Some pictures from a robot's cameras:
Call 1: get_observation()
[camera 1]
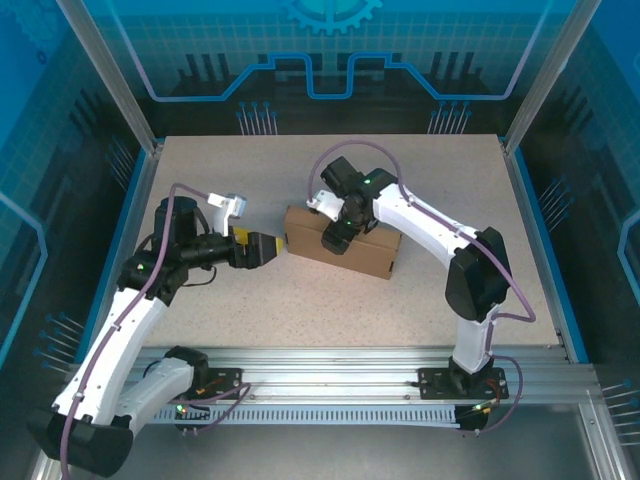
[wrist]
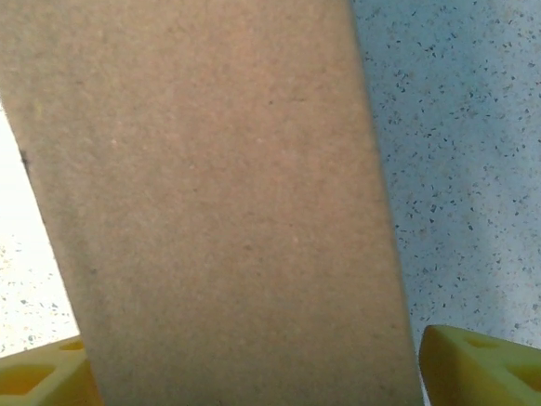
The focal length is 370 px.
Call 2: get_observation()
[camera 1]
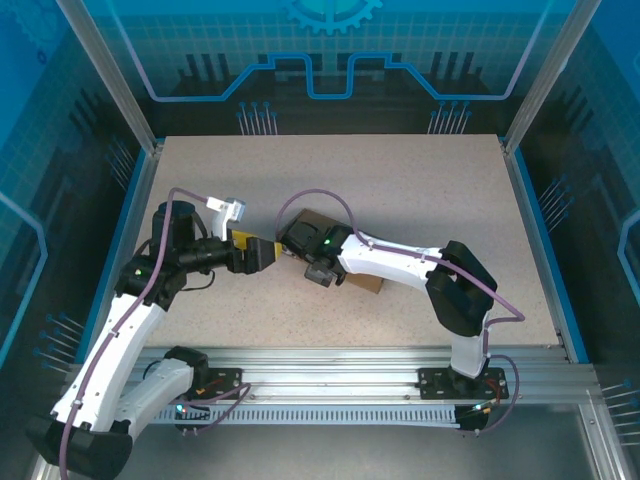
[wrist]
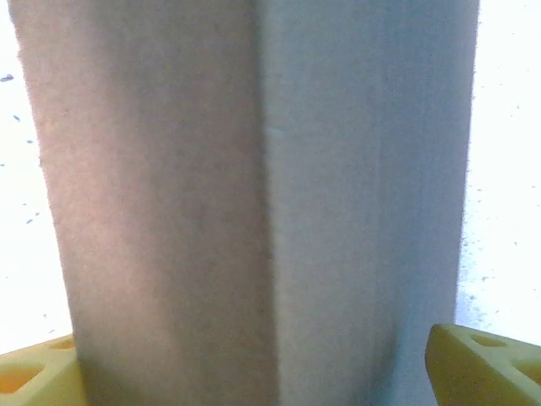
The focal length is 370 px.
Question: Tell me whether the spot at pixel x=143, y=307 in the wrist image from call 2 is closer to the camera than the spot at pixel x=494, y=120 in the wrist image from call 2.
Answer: yes

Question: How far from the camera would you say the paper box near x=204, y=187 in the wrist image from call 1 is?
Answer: 53 millimetres

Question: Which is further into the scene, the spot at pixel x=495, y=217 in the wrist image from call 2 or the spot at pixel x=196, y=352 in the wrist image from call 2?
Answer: the spot at pixel x=495, y=217 in the wrist image from call 2

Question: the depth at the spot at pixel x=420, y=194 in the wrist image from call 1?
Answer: 222 millimetres

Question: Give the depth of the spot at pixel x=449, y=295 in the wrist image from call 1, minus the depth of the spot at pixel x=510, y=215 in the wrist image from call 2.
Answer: -48 millimetres

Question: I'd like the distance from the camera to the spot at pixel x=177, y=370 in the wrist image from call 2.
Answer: 63 millimetres

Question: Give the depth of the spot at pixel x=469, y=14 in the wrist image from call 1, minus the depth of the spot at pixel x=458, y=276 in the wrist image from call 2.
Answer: -53 millimetres

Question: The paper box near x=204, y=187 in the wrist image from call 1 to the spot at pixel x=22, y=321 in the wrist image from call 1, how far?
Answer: 225 millimetres

